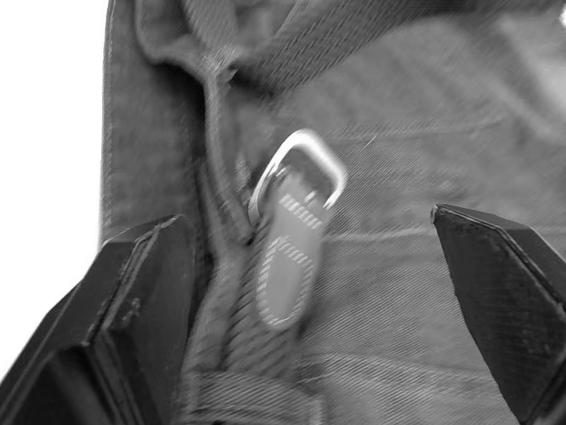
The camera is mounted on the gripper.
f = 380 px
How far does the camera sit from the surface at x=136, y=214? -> 14.1 centimeters
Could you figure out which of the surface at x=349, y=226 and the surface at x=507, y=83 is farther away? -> the surface at x=507, y=83
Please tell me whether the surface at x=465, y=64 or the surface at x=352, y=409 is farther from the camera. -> the surface at x=465, y=64
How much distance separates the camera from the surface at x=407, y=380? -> 15.0 centimeters
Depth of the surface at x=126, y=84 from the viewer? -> 16.9 centimeters
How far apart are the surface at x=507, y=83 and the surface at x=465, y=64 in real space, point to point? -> 4.0 centimeters
